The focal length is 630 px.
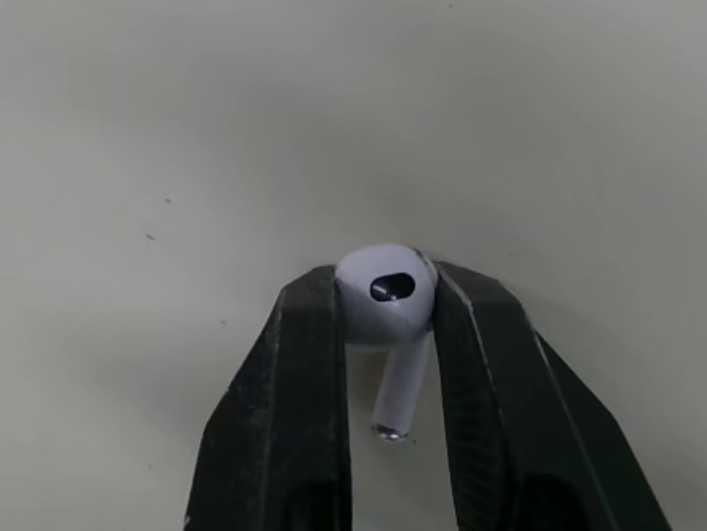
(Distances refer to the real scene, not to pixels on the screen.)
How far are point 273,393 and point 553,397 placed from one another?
0.030m

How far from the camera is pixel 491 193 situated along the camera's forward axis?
10.6cm

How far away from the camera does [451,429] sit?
0.083 m

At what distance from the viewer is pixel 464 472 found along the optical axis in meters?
0.077

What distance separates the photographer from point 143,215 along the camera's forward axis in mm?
104

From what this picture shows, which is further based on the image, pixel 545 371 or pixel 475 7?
pixel 475 7

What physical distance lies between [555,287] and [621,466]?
4.6 centimetres

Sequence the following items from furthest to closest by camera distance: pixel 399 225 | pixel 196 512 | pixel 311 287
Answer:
pixel 399 225 > pixel 311 287 > pixel 196 512

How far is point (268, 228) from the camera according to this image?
0.340 ft

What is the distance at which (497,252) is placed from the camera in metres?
0.108

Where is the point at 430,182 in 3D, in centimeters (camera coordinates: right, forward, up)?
(1.3, 10.6, 1.4)

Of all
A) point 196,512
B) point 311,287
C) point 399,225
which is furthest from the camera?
point 399,225

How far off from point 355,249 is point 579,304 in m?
0.039

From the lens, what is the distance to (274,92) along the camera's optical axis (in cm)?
10.4

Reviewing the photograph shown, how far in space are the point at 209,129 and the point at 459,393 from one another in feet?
0.195

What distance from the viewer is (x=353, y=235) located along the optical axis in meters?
0.107

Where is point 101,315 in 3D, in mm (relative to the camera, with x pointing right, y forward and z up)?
(-41, 102, -8)

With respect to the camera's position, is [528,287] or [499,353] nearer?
[499,353]

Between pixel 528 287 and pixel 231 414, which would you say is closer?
pixel 231 414

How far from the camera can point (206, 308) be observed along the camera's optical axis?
10.4cm

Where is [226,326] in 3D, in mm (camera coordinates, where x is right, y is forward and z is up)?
(-21, 104, -10)

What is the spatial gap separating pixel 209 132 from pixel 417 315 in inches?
1.82

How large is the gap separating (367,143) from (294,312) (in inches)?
1.54
